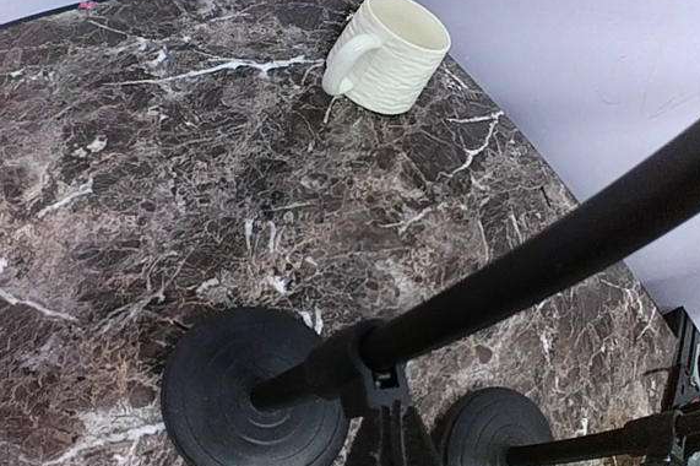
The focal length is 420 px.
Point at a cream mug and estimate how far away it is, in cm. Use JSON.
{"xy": [394, 45], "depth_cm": 34.3}
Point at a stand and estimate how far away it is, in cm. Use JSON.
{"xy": [258, 433], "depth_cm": 19.3}
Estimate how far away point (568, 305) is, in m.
0.391
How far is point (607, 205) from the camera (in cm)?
6.1
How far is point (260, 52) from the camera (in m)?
0.377
